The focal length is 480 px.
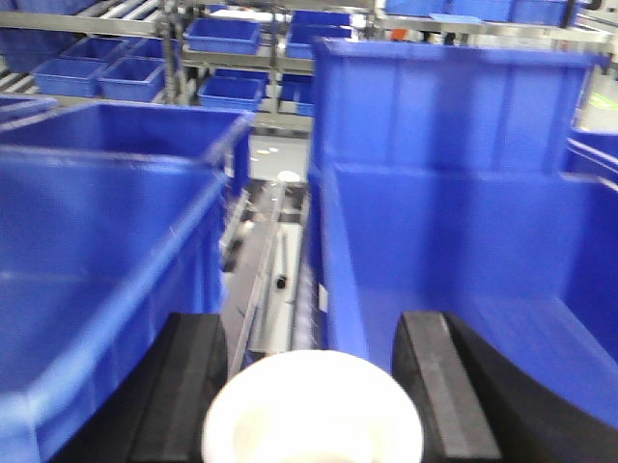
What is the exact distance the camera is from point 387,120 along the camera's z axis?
0.59 metres

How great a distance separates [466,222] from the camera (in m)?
0.60

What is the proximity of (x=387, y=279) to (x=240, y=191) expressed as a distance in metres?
0.41

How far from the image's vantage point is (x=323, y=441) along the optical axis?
0.09 m

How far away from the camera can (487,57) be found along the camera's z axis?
56.5 cm

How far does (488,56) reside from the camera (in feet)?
1.85

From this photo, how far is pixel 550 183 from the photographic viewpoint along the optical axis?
581mm

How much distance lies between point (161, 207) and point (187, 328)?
554 mm

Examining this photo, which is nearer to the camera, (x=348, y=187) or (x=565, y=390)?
(x=565, y=390)

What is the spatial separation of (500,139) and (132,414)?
597 millimetres

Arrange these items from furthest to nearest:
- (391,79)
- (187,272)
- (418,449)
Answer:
(391,79), (187,272), (418,449)

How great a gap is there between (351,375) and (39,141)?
836 millimetres

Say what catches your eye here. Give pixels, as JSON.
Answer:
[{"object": "metal roller track", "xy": [275, 280]}]

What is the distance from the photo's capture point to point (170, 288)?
390 millimetres

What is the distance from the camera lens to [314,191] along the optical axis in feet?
2.04

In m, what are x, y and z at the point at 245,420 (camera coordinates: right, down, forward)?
(-0.011, 0.036, 0.085)

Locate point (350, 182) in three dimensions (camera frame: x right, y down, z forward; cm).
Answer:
(5.2, -4.3, 58.4)

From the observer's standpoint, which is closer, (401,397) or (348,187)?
(401,397)
